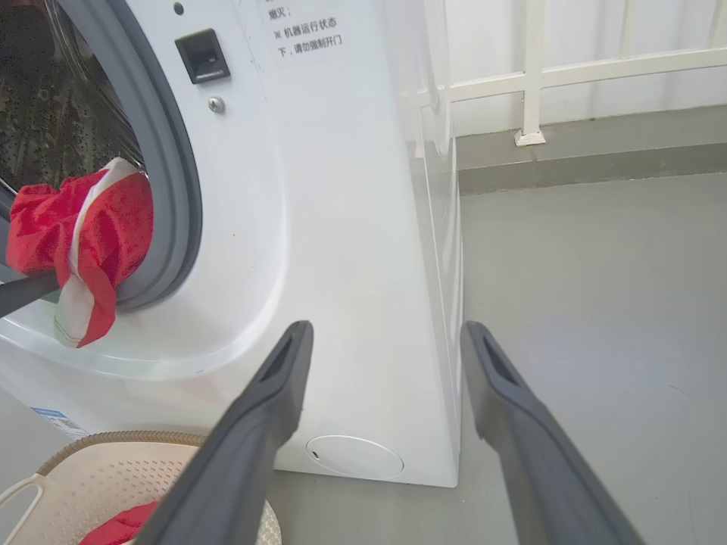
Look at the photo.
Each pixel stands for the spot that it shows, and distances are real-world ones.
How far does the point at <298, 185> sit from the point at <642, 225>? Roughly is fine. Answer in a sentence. That's roughly 73 cm.
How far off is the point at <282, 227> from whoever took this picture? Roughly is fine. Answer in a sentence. It's about 21 cm away.
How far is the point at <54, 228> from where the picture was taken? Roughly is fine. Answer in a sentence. That's 29 cm.
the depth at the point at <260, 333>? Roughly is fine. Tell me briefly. Roughly 27 cm.
